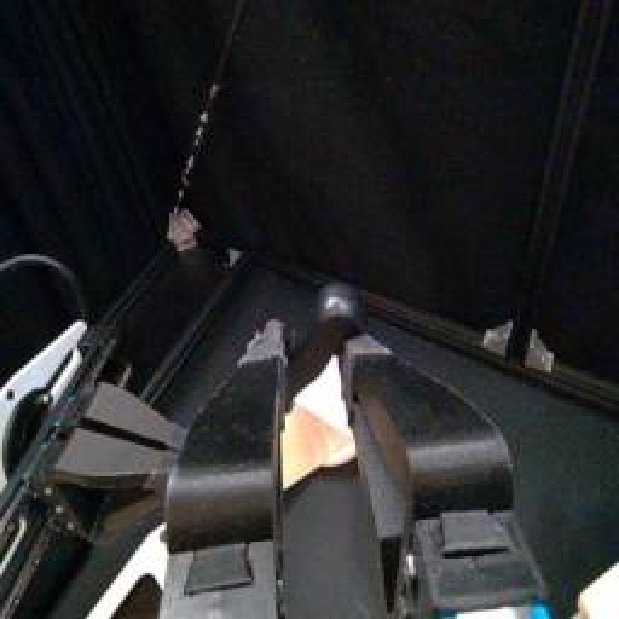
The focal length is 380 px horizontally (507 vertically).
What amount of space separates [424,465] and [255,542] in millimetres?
34

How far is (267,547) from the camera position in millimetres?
71

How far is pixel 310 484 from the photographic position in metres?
0.445

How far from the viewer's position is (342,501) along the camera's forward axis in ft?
1.403

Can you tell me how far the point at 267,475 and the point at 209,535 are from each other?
14mm

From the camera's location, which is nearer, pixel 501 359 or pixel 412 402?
pixel 412 402

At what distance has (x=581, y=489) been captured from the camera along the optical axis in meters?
0.395

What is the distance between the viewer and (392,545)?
0.102 meters

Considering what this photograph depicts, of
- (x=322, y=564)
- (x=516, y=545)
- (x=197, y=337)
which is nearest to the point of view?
(x=516, y=545)

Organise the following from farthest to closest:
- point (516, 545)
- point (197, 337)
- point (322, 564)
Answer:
1. point (197, 337)
2. point (322, 564)
3. point (516, 545)

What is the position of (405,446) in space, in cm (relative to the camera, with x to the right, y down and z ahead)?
(1.9, 2.1, 7.8)

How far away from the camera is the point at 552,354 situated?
46.2 centimetres

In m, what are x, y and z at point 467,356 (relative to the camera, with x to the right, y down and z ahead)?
(0.207, 0.049, 0.502)

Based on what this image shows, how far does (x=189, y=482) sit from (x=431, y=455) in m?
0.047

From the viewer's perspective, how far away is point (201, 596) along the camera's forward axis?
0.066 m

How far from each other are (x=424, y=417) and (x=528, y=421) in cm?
43.2

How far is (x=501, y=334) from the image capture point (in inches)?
18.89

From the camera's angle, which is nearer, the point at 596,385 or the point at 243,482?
the point at 243,482

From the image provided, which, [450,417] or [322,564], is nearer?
[450,417]

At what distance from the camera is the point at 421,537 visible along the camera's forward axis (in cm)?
7.2

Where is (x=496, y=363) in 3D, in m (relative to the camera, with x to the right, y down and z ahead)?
(0.236, 0.054, 0.482)

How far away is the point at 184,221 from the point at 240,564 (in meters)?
0.697
